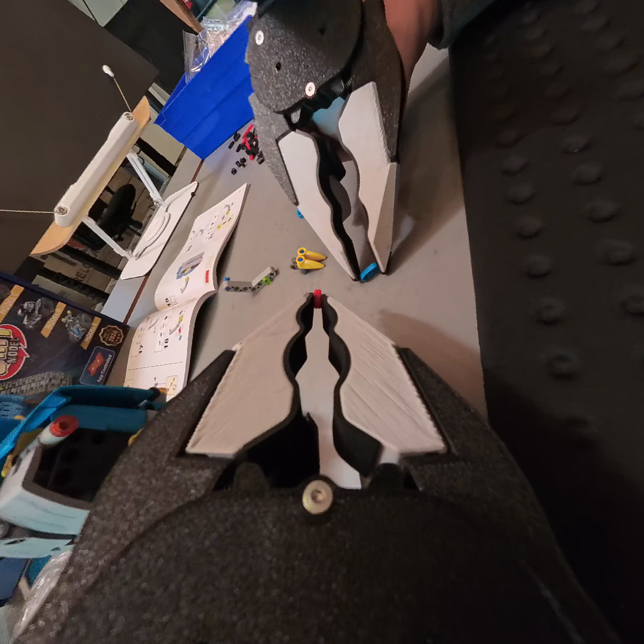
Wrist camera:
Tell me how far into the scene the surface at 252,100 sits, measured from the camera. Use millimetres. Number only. 174
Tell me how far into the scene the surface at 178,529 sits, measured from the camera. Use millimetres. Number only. 47
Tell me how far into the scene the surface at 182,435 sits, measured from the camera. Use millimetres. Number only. 67
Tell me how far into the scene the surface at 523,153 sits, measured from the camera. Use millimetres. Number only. 142
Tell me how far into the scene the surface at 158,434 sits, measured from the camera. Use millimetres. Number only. 67
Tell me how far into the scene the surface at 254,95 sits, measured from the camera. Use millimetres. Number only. 172
